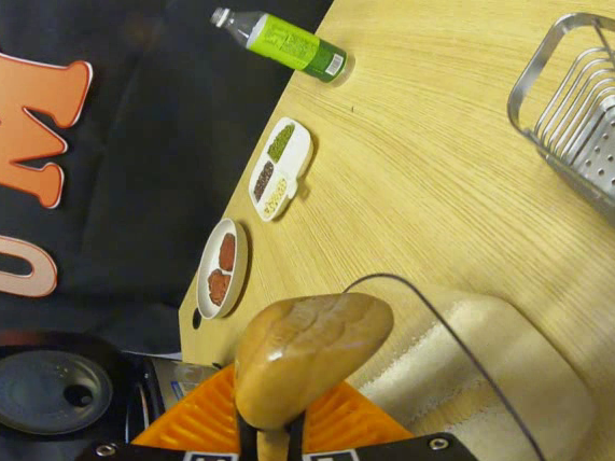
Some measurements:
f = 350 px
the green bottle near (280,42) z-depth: 37 cm
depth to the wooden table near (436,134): 29 cm
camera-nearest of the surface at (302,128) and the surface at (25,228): the surface at (302,128)
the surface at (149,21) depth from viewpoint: 49 cm
